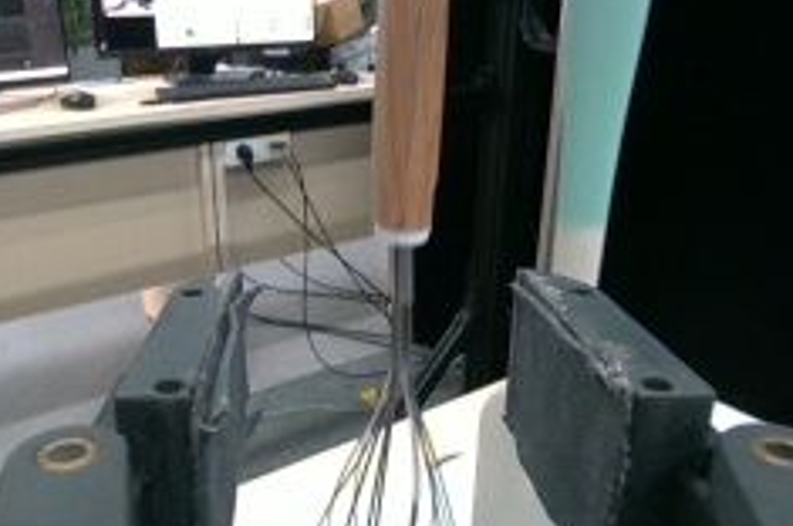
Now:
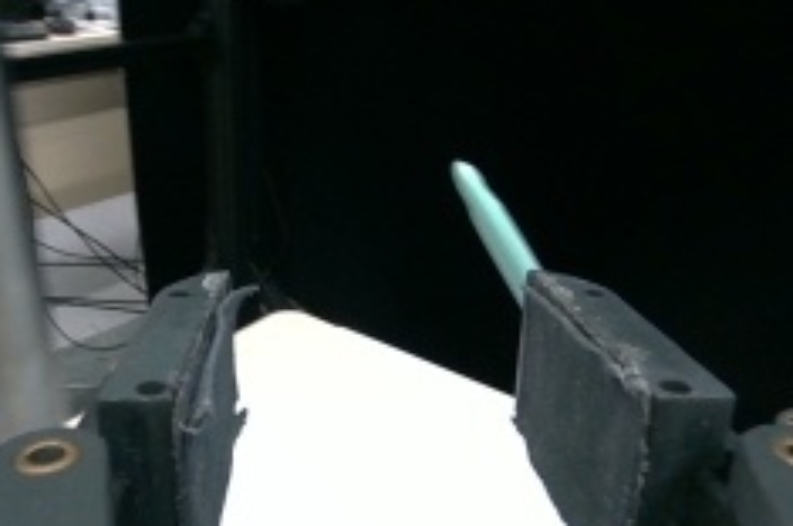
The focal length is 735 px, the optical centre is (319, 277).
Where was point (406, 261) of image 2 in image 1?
[679, 319]
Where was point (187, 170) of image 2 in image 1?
[454, 213]
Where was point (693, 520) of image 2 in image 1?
on the gripper
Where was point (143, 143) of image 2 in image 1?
hidden
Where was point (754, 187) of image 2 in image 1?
out of view
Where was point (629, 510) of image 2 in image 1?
on the gripper
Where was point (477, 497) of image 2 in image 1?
out of view
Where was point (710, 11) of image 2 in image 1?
out of view
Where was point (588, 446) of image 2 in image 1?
on the gripper
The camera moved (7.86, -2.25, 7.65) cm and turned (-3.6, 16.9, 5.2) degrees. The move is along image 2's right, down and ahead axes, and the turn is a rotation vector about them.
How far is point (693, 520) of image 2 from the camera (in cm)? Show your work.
Match in image 1: it moves with the camera, so can't triangulate
Estimated depth ≈ 7.6 cm
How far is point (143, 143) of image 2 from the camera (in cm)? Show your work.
Match in image 1: hidden, so can't triangulate
Estimated depth ≈ 152.7 cm
